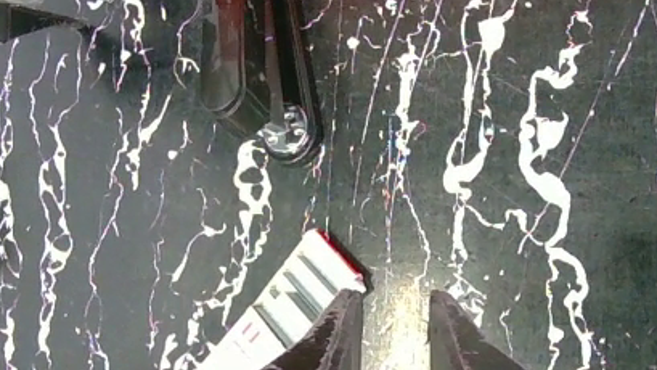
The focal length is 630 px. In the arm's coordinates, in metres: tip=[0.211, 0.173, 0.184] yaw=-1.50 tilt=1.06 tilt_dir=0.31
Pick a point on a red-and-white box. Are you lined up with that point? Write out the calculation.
Red-and-white box: pixel (280, 319)
Where the gripper would land, going straight down: (543, 314)
Gap right in the picture ≈ -0.141 m
Gap up in the picture ≈ -0.001 m
Picture right, in the arm's axes = (cos(yaw), sin(yaw)) = (cos(-1.50), sin(-1.50)) = (0.071, -0.997)
Picture up, in the arm's axes = (-sin(yaw), cos(yaw)) = (0.997, 0.071)
Move = gap right × picture right + gap up × picture up = -0.141 × (0.071, -0.997) + (-0.001) × (0.997, 0.071) = (-0.011, 0.141) m
Goal = tip + move = (0.211, 0.173) + (-0.011, 0.141) = (0.200, 0.314) m
Distance to move = √((-0.011)² + 0.141²) = 0.141 m
Lined up (within 0.02 m)? 0.141 ≥ 0.02, so no
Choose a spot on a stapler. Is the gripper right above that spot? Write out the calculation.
Stapler: pixel (257, 29)
Where the gripper would land, going straight down: (543, 314)
Gap right in the picture ≈ -0.129 m
Gap up in the picture ≈ 0.146 m
Picture right, in the arm's axes = (cos(yaw), sin(yaw)) = (cos(-1.50), sin(-1.50)) = (0.071, -0.997)
Picture up, in the arm's axes = (-sin(yaw), cos(yaw)) = (0.997, 0.071)
Move = gap right × picture right + gap up × picture up = -0.129 × (0.071, -0.997) + 0.146 × (0.997, 0.071) = (0.136, 0.139) m
Goal = tip + move = (0.211, 0.173) + (0.136, 0.139) = (0.347, 0.312) m
Distance to move = √(0.136² + 0.139²) = 0.194 m
Lined up (within 0.02 m)? 0.194 ≥ 0.02, so no
